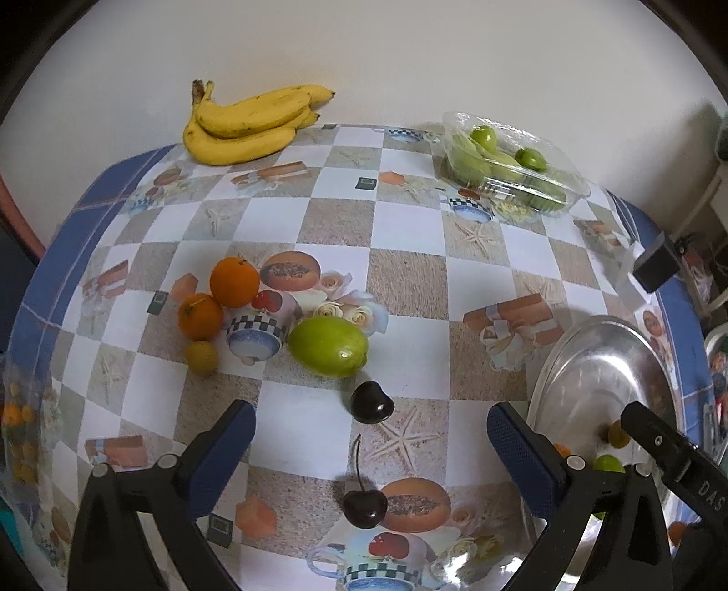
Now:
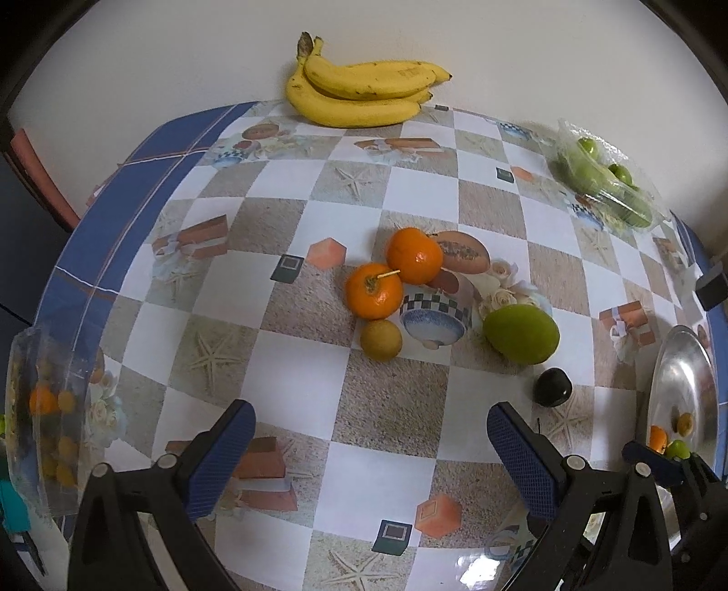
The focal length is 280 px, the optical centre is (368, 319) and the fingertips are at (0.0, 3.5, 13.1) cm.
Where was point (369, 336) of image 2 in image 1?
[190, 355]
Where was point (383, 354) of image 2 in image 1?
[198, 370]
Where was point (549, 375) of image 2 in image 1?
[363, 389]
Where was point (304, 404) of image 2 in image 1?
[158, 410]
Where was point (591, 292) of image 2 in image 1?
[453, 292]
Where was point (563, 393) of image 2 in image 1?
[377, 408]
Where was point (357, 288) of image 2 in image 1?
[181, 316]
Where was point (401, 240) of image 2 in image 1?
[218, 271]
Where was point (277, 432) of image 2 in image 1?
[143, 432]
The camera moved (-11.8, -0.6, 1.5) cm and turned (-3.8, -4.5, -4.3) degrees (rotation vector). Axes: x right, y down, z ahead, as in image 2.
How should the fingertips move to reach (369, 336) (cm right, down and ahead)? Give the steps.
In image 1: (190, 355)
Lens distortion: too large to triangulate
Depth ≈ 16.6 cm
Right of the camera = (x - centre x) × depth / focal length = (369 - 368) × 16.6 / 280 = 0.1 cm
Down from the camera = (y - centre y) × depth / focal length = (336 - 319) × 16.6 / 280 = 1.0 cm
From the fingertips = (right, down, depth) - fingertips = (0.1, 1.0, 16.6) - (0.0, 3.5, 13.1) = (0.1, -2.5, 3.5) cm
Between the fingers? no
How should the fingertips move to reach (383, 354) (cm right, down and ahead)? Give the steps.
In image 1: (198, 370)
Lens distortion: too large to triangulate
Depth ≈ 16.7 cm
Right of the camera = (x - centre x) × depth / focal length = (383 - 368) × 16.7 / 280 = 0.9 cm
Down from the camera = (y - centre y) × depth / focal length = (354 - 319) × 16.7 / 280 = 2.1 cm
From the fingertips = (right, down, depth) - fingertips = (0.9, 2.1, 16.7) - (0.0, 3.5, 13.1) = (0.9, -1.4, 3.6) cm
Between the fingers? no
